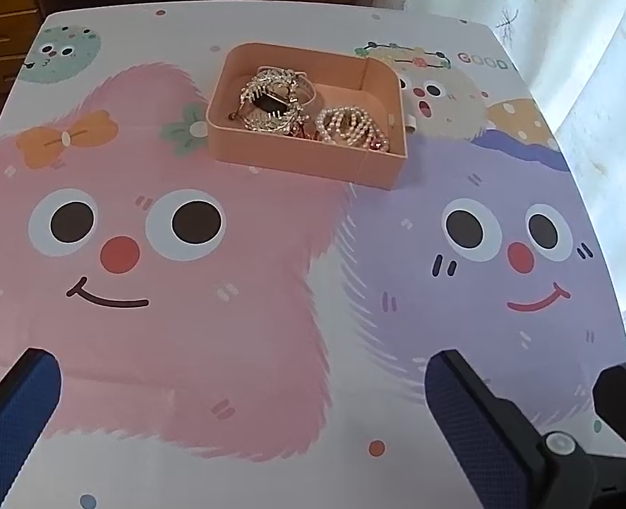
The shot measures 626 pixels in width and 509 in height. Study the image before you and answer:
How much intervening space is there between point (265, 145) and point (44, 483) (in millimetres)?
331

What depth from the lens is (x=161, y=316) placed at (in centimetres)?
31.8

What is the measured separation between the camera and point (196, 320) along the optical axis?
1.057 feet

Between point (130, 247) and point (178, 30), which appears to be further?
point (178, 30)

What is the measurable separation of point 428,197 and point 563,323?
18.8cm

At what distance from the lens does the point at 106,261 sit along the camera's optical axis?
1.079ft

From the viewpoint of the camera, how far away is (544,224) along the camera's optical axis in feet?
1.38

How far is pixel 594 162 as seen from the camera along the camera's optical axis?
1.378 ft

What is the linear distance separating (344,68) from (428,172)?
14.0cm

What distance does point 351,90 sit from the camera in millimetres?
455

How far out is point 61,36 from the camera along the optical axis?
44.1cm

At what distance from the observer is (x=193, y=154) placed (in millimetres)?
388

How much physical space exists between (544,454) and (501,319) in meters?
0.32

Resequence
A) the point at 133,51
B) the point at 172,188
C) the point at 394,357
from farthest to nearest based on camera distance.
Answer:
the point at 133,51, the point at 172,188, the point at 394,357

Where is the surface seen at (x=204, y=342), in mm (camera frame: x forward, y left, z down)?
(316, 80, 67)

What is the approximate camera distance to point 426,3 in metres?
0.64

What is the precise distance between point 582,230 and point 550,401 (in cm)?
20.1

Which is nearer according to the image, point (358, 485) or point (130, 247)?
point (358, 485)

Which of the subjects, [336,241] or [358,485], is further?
[336,241]

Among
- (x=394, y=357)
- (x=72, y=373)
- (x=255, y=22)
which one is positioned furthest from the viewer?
(x=255, y=22)

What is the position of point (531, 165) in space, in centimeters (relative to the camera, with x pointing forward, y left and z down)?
(45.6, -26.0, -9.7)

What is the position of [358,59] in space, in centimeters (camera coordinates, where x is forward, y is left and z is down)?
(41.9, -5.3, -20.0)

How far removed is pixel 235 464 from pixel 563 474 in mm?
261
